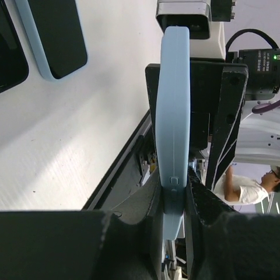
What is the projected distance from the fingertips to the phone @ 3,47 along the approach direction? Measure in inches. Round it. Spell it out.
Four inches
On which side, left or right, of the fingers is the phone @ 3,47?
Left
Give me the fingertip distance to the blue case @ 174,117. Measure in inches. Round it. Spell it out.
Three inches
